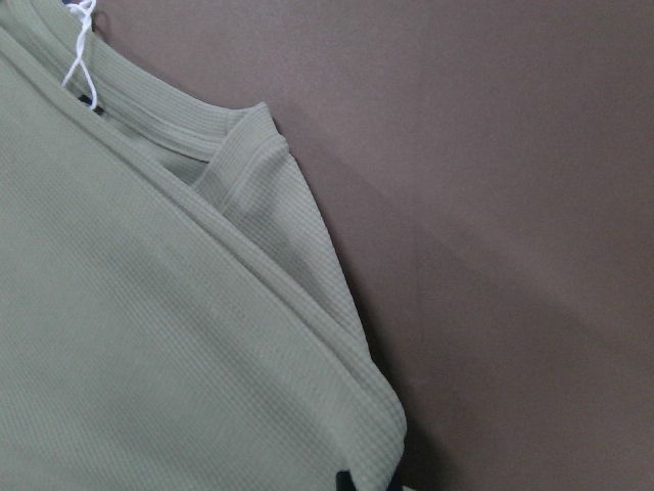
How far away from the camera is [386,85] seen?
202mm

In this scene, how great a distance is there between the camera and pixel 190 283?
191 millimetres

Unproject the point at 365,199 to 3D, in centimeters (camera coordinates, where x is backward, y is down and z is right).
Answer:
(-20.0, -1.9, 1.6)

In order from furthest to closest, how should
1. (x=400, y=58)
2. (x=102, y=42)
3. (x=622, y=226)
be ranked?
(x=102, y=42)
(x=400, y=58)
(x=622, y=226)

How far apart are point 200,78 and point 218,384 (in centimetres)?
13.9

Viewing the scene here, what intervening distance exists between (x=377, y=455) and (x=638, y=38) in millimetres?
184

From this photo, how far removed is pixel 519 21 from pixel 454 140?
56 millimetres

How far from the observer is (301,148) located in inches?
8.18

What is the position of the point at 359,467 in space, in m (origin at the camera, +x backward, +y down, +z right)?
(-0.148, 0.070, 0.010)

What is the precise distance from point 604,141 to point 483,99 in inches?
1.91

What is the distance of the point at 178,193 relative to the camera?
20.3 cm

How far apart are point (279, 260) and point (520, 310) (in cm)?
9.8

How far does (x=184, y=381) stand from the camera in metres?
0.188

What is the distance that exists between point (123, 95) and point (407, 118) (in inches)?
5.37

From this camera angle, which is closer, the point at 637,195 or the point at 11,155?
the point at 637,195

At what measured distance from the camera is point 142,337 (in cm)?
19.9

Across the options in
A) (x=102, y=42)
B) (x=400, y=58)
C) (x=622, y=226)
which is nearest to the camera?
(x=622, y=226)

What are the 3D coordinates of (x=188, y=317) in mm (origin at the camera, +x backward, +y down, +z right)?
(-189, 29, -56)

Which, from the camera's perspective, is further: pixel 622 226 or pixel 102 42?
pixel 102 42

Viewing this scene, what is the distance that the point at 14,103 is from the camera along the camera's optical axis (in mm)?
239

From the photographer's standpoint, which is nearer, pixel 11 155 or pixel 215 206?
pixel 215 206

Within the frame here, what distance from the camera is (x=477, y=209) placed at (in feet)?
0.622

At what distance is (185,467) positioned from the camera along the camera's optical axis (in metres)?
0.187
